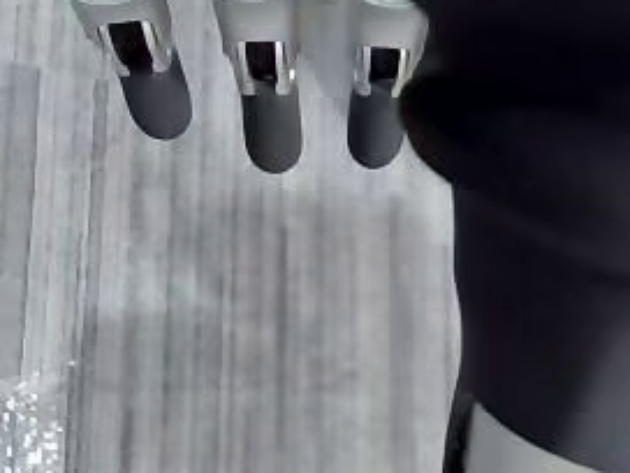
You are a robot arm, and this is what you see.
**Can you tell how far the spot at (346,270) is from the camera?**
67.2 cm.

**Can you tell how far the spot at (332,328) is from the camera?**
65.7 cm.

**Can you tell how far the spot at (563,297) is from the camera?**
6.2 cm.

**Can you tell how far the spot at (376,413) is from the camera?**
65.6 cm.

**Can you tell how far the spot at (531,260) is from the camera?**
6.2 cm.

